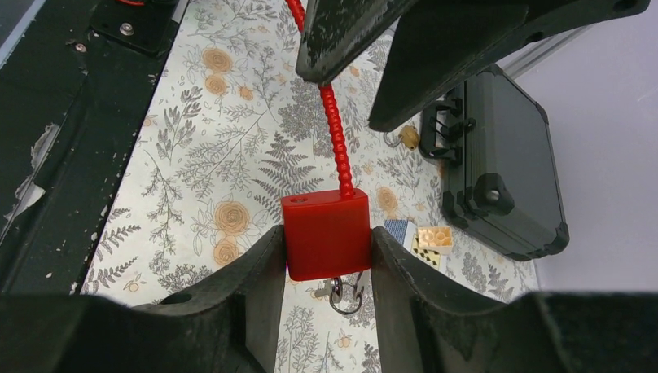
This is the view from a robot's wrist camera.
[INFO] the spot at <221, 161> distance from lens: 0.41m
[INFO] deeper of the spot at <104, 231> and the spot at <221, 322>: the spot at <104, 231>
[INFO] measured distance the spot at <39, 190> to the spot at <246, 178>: 0.19m
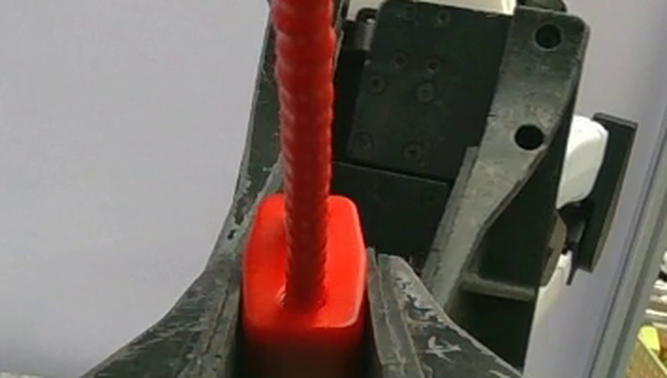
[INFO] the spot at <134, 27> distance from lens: 0.74m
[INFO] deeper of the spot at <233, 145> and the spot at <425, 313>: the spot at <233, 145>
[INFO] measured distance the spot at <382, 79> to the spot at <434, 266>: 0.07m
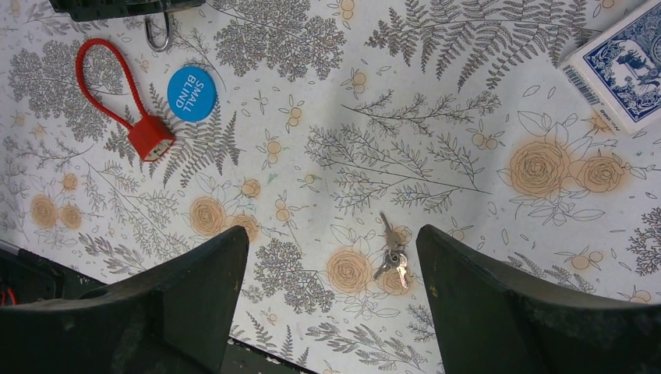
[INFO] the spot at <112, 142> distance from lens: 0.35m
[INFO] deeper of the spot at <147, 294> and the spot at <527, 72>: the spot at <527, 72>
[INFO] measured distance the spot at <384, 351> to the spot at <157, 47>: 0.35m
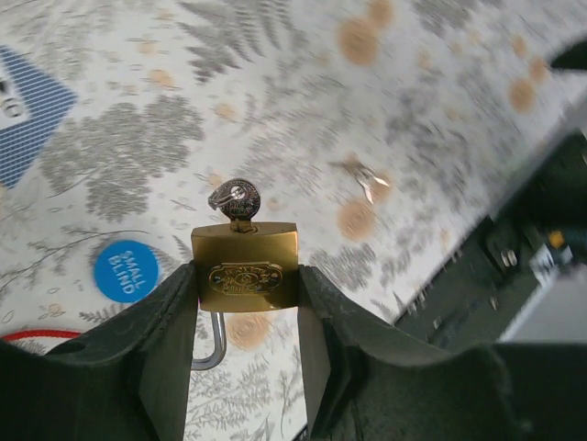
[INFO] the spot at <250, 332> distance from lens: 0.35m
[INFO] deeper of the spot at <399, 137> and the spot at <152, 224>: the spot at <399, 137>
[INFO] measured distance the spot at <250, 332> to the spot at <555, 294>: 0.39m
